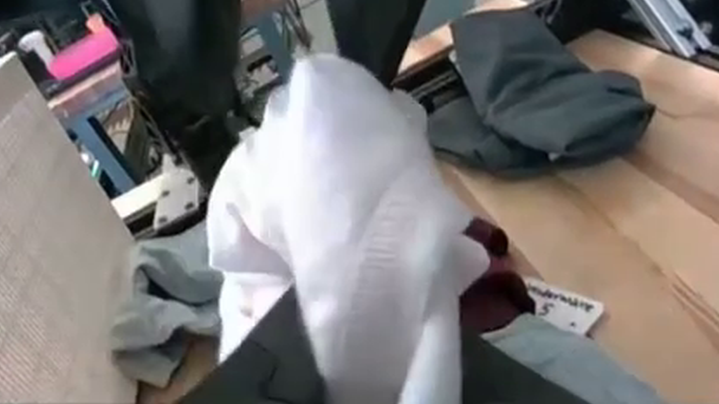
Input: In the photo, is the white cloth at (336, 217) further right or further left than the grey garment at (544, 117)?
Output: left
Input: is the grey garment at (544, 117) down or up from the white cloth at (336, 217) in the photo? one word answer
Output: up
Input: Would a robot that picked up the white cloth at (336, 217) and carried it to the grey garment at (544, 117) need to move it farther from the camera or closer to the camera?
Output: farther
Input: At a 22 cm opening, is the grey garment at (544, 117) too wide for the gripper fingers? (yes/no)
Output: no
